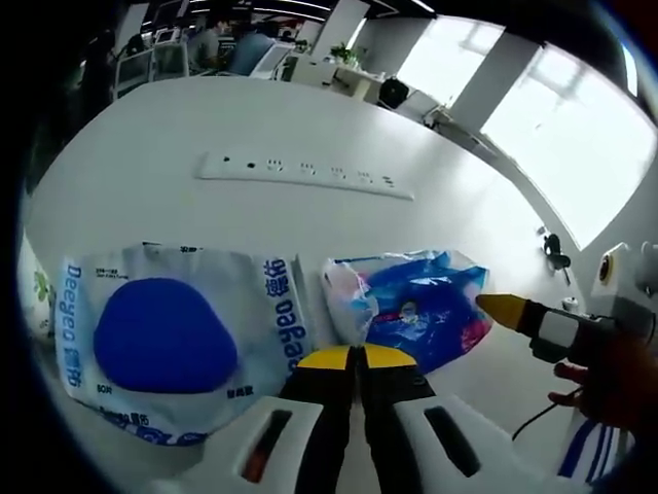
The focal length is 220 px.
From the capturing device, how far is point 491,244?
1.191 feet

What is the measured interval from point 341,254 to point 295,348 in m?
0.102

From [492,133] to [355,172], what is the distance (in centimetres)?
265.5

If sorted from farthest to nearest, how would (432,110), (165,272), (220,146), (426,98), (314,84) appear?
(314,84), (432,110), (426,98), (220,146), (165,272)

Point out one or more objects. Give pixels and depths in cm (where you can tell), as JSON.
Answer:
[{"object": "long white socket strip", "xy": [303, 173], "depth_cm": 25.0}, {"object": "white wipes pack", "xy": [165, 334]}, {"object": "crumpled blue plastic bag", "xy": [411, 309], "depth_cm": 13.9}, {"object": "white table", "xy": [236, 124], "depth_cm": 27.1}]

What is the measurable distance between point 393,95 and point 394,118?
153.7 cm

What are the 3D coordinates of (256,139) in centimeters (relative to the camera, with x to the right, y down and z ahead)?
(-13.3, -16.2, 26.0)

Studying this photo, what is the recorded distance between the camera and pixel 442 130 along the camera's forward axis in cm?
223.0

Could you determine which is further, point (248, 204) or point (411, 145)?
point (411, 145)

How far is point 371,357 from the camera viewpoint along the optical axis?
0.095 metres

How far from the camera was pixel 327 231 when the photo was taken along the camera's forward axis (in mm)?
209

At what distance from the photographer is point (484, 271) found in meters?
0.168

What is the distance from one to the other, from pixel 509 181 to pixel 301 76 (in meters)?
2.570

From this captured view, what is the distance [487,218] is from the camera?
44.0 centimetres

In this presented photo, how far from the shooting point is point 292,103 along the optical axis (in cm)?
40.2

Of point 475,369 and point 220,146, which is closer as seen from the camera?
point 475,369

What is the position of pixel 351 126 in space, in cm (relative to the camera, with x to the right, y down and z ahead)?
(0.3, -28.0, 42.2)

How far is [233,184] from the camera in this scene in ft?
0.643
